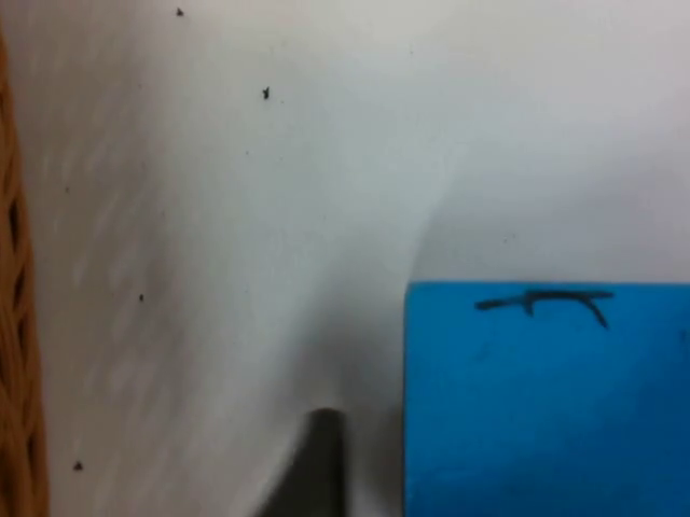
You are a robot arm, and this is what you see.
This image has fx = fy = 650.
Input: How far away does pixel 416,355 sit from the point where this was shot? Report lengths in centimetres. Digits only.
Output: 8.7
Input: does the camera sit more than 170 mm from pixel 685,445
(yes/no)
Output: no
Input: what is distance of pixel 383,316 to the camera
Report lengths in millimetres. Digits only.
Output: 140
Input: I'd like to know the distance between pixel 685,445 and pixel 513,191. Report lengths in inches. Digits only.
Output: 2.7
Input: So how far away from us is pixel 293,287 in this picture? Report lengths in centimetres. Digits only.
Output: 14.3
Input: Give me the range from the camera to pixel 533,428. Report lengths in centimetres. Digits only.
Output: 8.6
